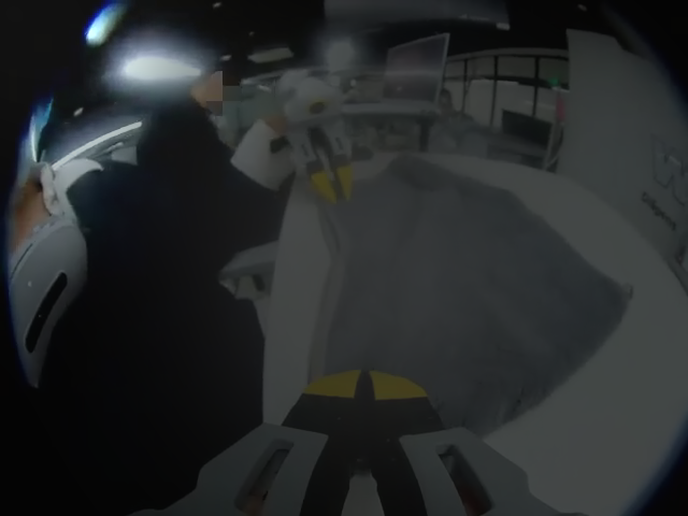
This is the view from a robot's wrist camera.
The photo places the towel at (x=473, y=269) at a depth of 173 millimetres.
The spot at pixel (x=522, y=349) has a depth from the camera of 111 millimetres.
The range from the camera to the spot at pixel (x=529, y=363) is 102 millimetres.
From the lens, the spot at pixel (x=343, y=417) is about 68 millimetres away.
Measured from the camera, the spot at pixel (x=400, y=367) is 114 millimetres away.
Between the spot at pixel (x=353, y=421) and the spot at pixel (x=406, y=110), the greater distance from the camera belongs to the spot at pixel (x=406, y=110).
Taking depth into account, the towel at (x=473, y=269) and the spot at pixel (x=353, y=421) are 153 millimetres apart.
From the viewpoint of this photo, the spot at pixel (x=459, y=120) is 1876 millimetres away.
